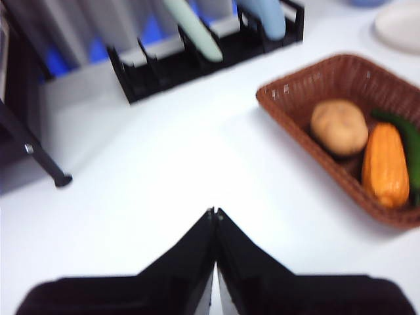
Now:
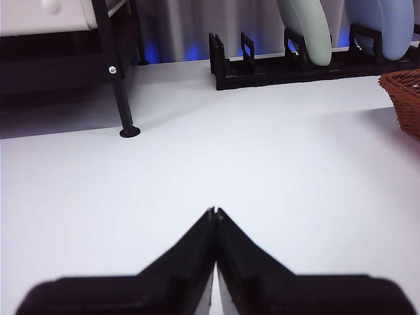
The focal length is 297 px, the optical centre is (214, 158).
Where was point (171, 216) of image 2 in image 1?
[119, 261]
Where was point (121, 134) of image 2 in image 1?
[56, 185]
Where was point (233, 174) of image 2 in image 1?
[160, 207]
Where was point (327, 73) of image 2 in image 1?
[224, 64]
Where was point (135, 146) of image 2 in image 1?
[72, 196]
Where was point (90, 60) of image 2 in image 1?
[5, 147]
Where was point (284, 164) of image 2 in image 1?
[196, 185]
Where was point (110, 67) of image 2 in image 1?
[26, 145]
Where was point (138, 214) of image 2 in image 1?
[94, 267]
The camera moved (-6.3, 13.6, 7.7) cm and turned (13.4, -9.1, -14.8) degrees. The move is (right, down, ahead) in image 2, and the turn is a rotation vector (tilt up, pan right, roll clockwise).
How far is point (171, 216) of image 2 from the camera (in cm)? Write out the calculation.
Same point in image 1: (119, 261)
Lens distortion: small
Without the rotation = (119, 261) rotated by (-13.4, 9.1, 14.8) degrees = (128, 315)
Parallax in y = 315 - 216 = 99 px
Pixels from centre = 315 - 158 = 157 px
Depth = (focal length × move down - pixels from centre × move ahead) / parallax = (297 × 13.6 - 157 × 7.7) / 99 = (4039.2 - 1208.9) / 99 = 2830.3 / 99 = 28.6 cm
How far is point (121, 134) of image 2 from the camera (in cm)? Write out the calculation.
Same point in image 1: (56, 185)
Lens distortion: small
Without the rotation = (56, 185) rotated by (-13.4, 9.1, 14.8) degrees = (98, 218)
Parallax in y = 218 - 134 = 84 px
Pixels from centre = 218 - 158 = 60 px
Depth = (focal length × move down - pixels from centre × move ahead) / parallax = (297 × 13.6 - 60 × 7.7) / 84 = (4039.2 - 462) / 84 = 3577.2 / 84 = 42.6 cm
